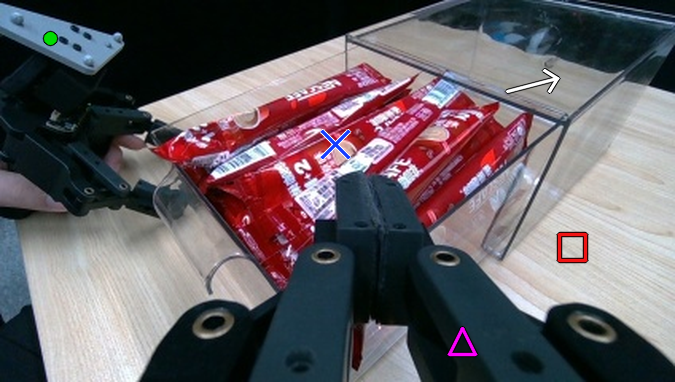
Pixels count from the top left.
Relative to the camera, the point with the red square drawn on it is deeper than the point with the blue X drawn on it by 0.08 metres.
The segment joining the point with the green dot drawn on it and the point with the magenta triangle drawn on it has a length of 0.27 metres.
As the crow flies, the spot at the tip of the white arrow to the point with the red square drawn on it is 0.17 metres.
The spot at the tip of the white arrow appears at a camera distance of 0.32 metres.
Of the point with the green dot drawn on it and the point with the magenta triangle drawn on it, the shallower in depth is the point with the magenta triangle drawn on it.
